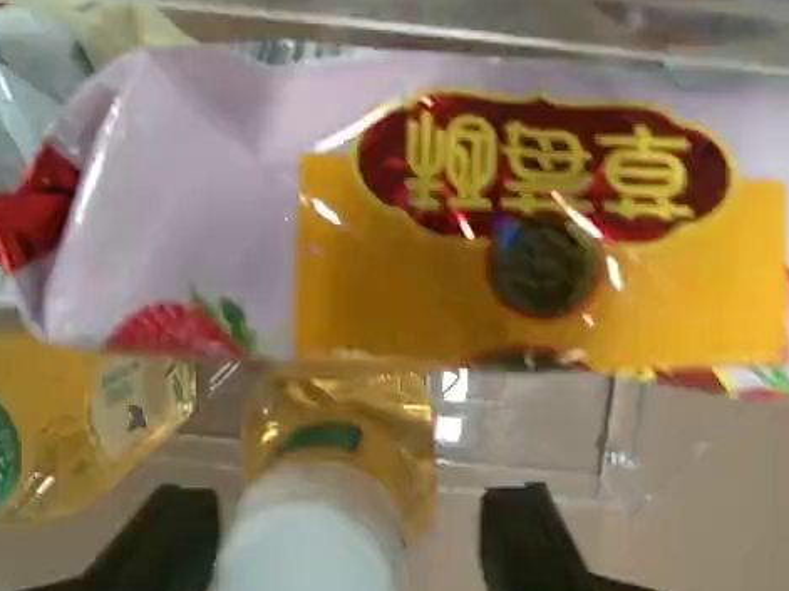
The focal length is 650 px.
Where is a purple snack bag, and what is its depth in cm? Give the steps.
Location: (543, 225)
Endpoints: (443, 364), (463, 57)
Size in the image = sqrt((463 - 443)^2 + (364 - 57)^2) = 308 px
Physical size: about 5.3 cm
Distance = focal length * physical size / size in the image = 650 * 5.3 / 308 = 11.2 cm
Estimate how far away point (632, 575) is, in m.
0.298
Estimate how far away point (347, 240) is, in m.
0.105
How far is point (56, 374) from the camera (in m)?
0.191
